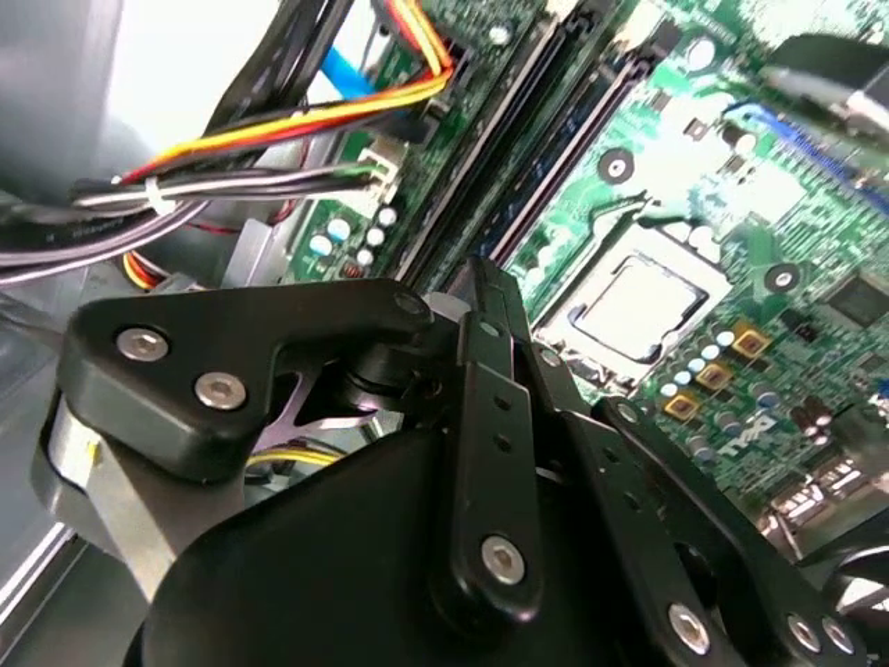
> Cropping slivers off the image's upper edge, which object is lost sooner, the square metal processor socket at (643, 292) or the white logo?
The square metal processor socket.
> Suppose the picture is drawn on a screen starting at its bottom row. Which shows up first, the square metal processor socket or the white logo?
The white logo.
